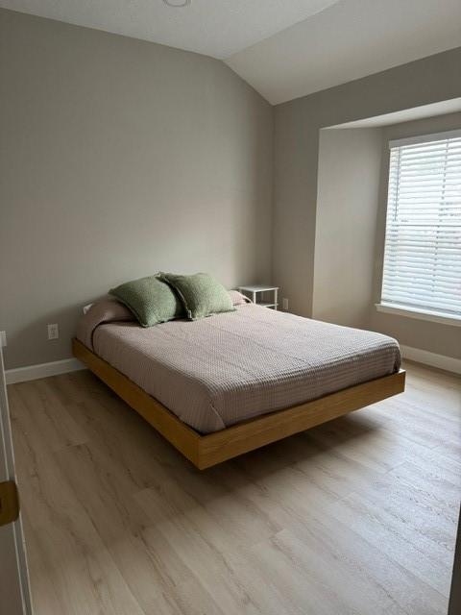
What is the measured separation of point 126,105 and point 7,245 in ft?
4.96

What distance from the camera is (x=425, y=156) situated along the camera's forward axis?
13.0ft

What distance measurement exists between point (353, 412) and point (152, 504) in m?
1.61

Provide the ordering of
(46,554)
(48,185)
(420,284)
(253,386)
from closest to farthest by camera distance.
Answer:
1. (46,554)
2. (253,386)
3. (48,185)
4. (420,284)

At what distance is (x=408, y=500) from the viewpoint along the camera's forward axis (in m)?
2.16

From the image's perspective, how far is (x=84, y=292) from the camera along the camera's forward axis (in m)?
3.77

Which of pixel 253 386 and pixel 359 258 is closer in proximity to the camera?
pixel 253 386

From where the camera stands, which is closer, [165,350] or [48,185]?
[165,350]

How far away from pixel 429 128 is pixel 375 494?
10.4 feet

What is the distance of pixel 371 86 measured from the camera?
12.0 ft

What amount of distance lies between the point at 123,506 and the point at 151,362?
813mm

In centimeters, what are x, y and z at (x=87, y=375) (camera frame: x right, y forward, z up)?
(-120, 377, -57)

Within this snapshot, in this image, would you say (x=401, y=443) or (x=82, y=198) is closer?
(x=401, y=443)

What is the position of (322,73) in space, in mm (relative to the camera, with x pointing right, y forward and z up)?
(793, 3861, 2022)

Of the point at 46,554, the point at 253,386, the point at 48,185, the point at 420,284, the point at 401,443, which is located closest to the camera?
the point at 46,554

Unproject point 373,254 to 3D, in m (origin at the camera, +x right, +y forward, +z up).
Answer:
(1.47, 4.60, 0.55)

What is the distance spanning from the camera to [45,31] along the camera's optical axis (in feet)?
10.8

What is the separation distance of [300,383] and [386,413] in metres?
1.01

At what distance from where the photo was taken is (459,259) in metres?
3.80

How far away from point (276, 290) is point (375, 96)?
6.54 ft

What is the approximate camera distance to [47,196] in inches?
137

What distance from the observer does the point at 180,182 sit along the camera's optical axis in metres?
4.12

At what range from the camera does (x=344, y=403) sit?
2660mm
